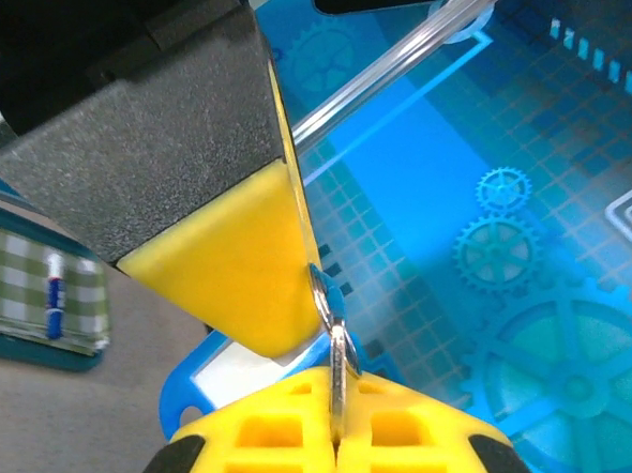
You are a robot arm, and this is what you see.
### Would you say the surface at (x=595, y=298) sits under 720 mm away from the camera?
Yep.

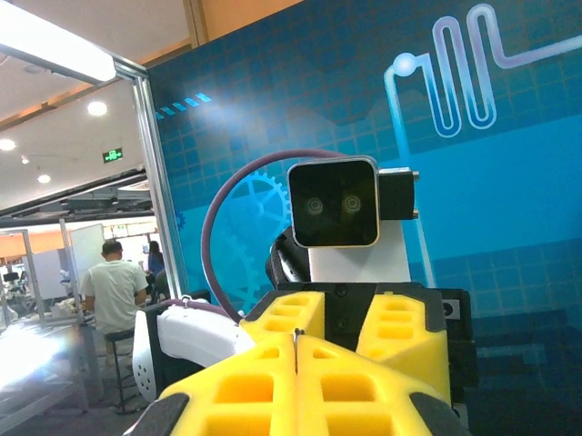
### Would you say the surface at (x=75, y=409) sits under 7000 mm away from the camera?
Yep.

